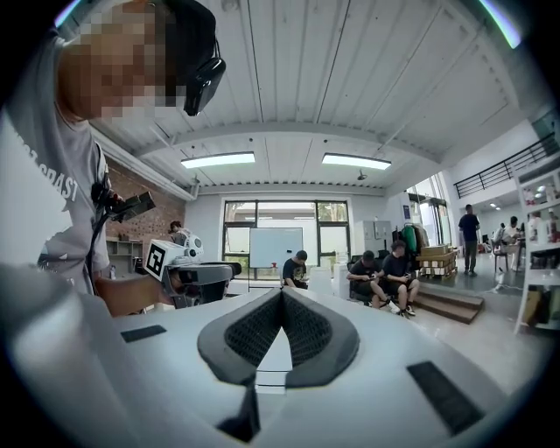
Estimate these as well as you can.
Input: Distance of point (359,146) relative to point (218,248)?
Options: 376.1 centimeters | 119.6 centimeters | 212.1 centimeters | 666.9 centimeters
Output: 376.1 centimeters
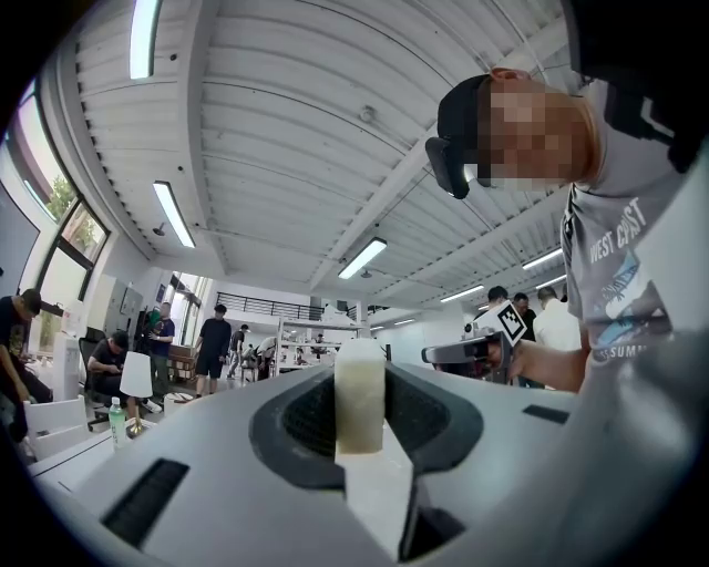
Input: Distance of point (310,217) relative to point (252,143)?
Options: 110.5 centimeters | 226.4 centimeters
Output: 110.5 centimeters
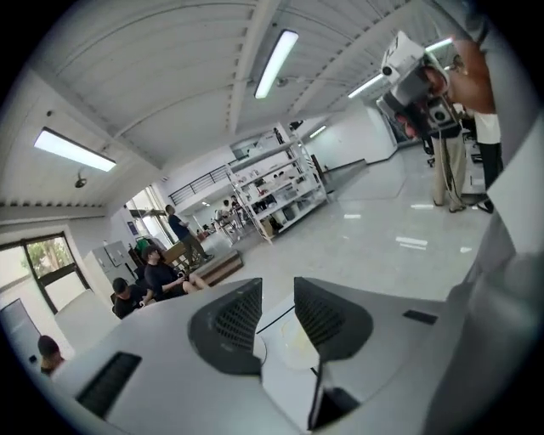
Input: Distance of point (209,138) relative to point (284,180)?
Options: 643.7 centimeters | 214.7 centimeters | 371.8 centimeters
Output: 214.7 centimeters
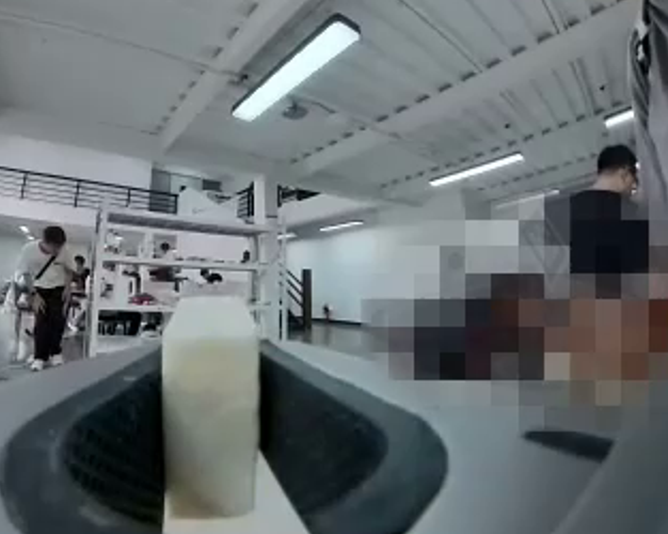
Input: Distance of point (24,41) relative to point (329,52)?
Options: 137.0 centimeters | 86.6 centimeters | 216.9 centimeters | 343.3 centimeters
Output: 216.9 centimeters
